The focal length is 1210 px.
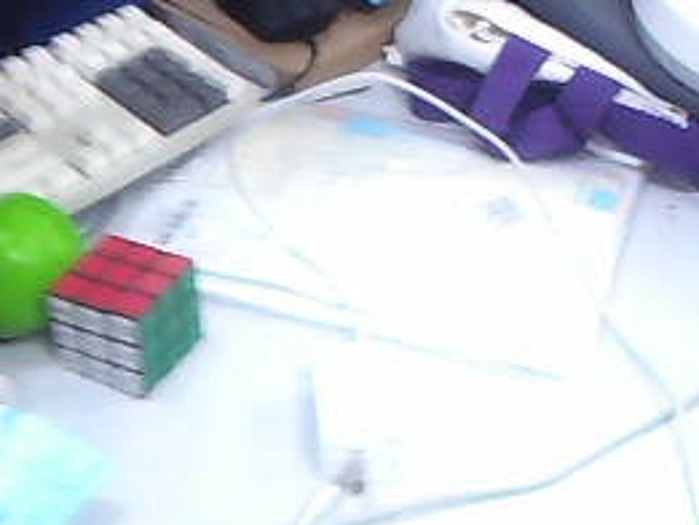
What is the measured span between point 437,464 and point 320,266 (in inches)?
6.49

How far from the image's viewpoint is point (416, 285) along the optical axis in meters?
0.73

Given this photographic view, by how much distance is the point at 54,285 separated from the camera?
663mm

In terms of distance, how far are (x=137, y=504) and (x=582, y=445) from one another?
232 mm

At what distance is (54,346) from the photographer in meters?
0.71

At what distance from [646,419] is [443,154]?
0.26m

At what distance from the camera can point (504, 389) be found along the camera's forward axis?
677 mm

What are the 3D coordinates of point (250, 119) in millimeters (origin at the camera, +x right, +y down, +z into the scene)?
(-71, -104, 876)

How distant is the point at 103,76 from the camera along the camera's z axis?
85.0 centimetres

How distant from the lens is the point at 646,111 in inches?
32.21

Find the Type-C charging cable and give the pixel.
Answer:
(649,376)

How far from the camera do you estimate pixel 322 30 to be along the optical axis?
3.087 ft

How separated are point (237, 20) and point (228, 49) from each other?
0.03m

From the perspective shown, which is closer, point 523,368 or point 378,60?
point 523,368

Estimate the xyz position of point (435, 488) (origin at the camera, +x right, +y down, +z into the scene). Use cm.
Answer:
(4.4, 11.6, 62.5)

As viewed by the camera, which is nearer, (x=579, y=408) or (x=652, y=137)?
(x=579, y=408)

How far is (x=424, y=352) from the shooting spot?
699 mm
